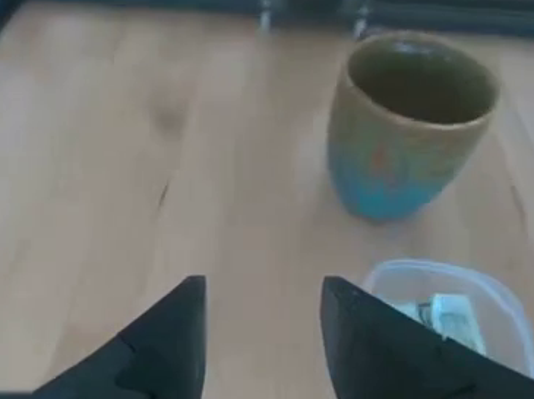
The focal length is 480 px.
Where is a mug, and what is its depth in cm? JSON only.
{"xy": [416, 98], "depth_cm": 34.1}
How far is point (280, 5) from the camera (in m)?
0.54
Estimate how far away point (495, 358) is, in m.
0.30
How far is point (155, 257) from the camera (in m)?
0.35
